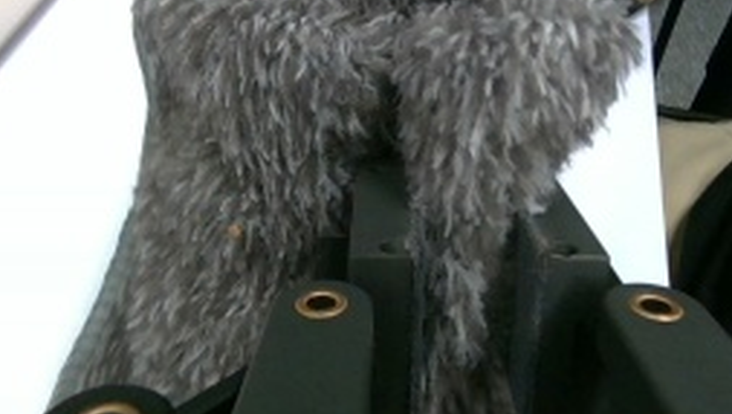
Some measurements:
> Tell me the distance from the camera to the surface at <47, 227>. Use inches. No need to be exact.
It's about 9 inches away.
> What's the camera's distance to the surface at <588, 215> (inches)? No need to be exact.
10 inches.
> does the surface at <545, 392> sit further than 6 inches away from the lens
(Y/N)
N
